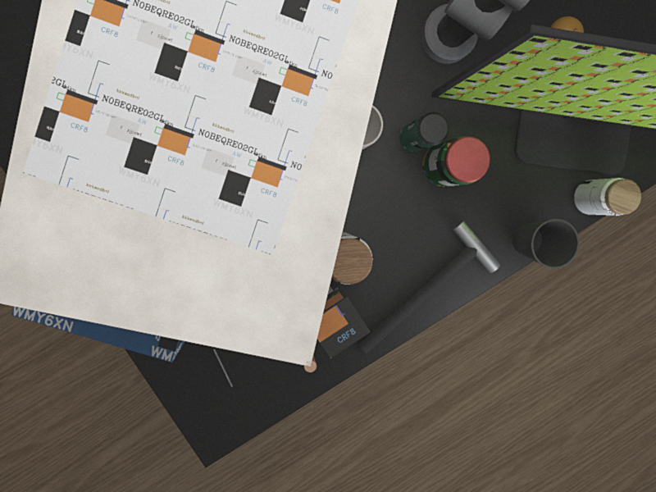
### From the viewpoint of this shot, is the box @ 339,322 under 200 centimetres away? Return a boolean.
true

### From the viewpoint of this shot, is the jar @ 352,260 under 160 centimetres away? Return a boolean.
true

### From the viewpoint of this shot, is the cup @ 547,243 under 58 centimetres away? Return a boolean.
false

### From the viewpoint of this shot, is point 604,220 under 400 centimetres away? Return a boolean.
true

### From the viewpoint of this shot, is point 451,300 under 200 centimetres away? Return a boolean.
true

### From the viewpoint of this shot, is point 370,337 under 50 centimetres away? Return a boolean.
false

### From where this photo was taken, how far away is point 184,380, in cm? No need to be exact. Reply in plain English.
In camera coordinates, point 184,380 has a depth of 103 centimetres.

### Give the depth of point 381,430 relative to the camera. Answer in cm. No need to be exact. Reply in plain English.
By my estimate, point 381,430 is 191 centimetres from the camera.

